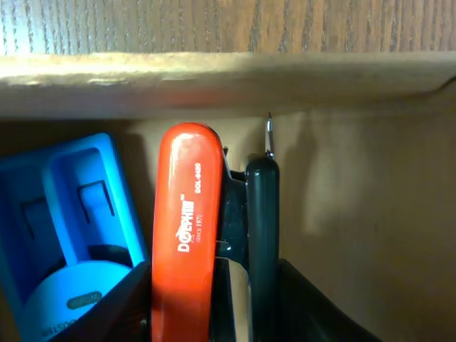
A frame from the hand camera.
I want a half-size crop that excludes the blue case located at (62, 232). Which half do I discard, right or left?
left

Would the blue case located at (62, 232) sit on the right once the photo is rotated through 180 degrees?
yes

